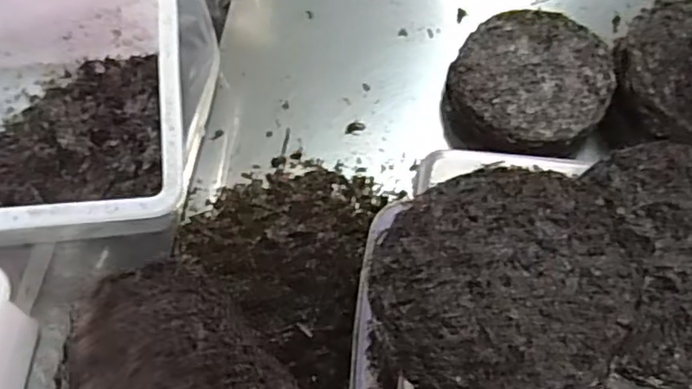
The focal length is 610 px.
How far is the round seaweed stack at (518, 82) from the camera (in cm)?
84.8
